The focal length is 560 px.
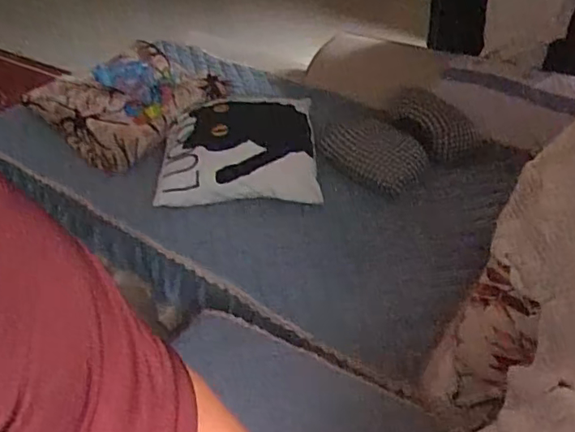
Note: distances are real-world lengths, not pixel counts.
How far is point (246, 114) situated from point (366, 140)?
308mm

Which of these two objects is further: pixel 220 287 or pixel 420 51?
pixel 420 51

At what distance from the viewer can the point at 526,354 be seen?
84.3 centimetres

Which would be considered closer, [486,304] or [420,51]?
[486,304]

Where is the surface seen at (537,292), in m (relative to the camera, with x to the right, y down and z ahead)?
(0.378, 0.116, 0.845)

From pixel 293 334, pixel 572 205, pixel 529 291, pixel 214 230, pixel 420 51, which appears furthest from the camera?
pixel 420 51

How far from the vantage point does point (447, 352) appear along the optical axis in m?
1.00

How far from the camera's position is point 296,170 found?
1250 mm

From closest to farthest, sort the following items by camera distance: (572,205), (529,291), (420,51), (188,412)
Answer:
(188,412) → (529,291) → (572,205) → (420,51)

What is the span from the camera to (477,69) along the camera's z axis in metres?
1.44

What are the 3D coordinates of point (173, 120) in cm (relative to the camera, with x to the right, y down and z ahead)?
(-26.9, -22.4, 131.2)

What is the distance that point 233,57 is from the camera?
6.449 ft

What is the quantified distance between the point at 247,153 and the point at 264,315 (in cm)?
36.8

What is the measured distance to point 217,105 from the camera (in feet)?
4.58

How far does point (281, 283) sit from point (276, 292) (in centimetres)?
2.3

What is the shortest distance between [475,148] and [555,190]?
346 mm

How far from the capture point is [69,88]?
1.38m

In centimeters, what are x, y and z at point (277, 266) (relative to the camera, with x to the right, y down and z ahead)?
(-2.1, 11.1, 122.4)

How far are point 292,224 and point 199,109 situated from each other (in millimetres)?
409

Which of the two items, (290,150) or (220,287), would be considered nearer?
(220,287)

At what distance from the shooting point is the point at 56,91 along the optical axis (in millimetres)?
1365

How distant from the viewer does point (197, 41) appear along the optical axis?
2039 millimetres

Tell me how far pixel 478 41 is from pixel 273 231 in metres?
0.70
